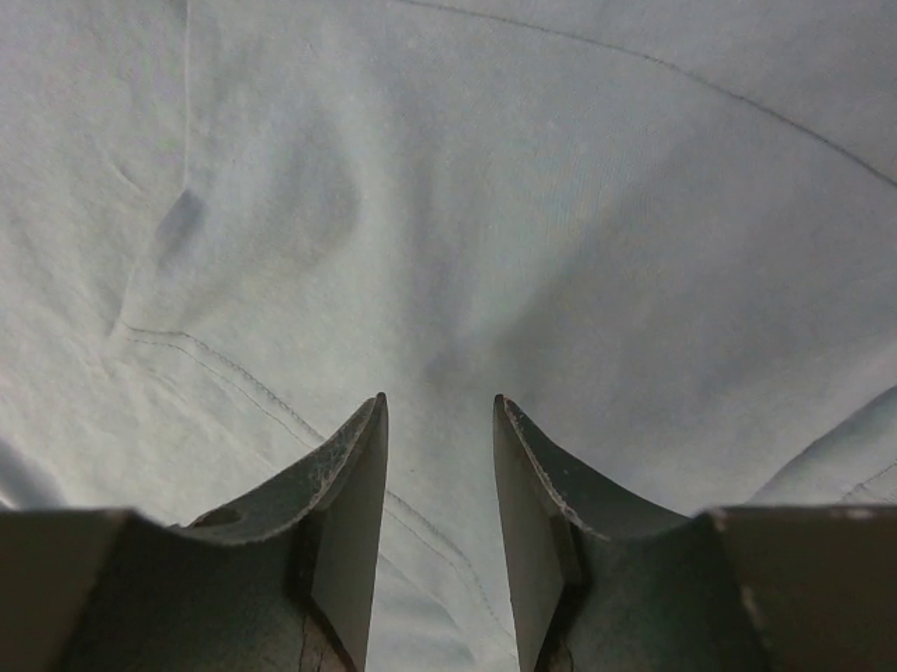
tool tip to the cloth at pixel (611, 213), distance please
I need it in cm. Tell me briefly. Something like 7.2 centimetres.
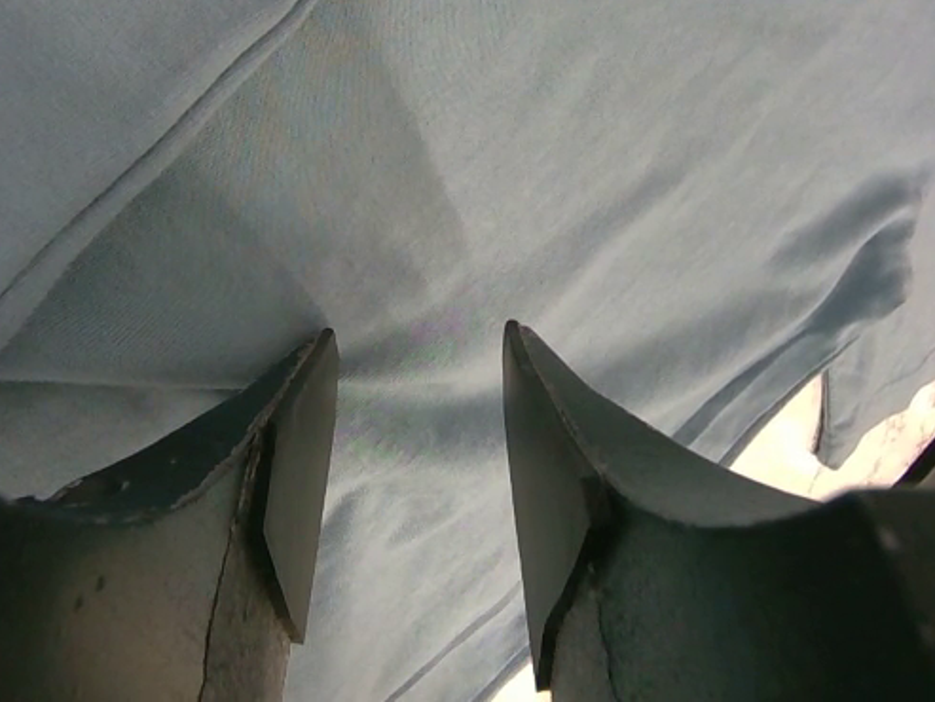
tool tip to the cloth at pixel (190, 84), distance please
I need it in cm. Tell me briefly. Something like 6.5 centimetres.
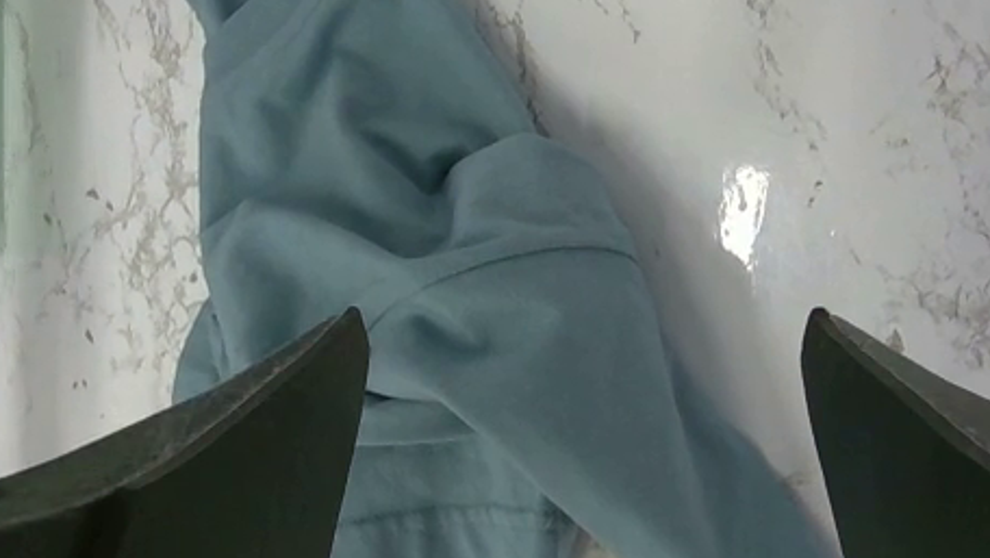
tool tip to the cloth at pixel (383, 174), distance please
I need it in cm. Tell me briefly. Something like 18.9 centimetres.
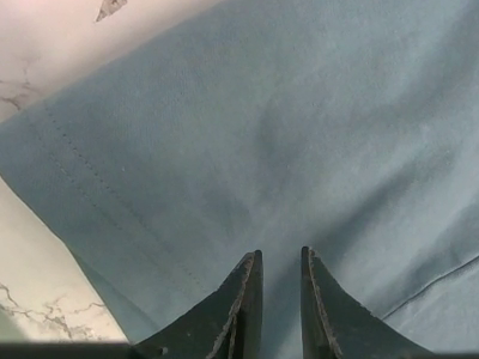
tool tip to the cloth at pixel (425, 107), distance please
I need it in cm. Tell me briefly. Something like 8.5 centimetres.
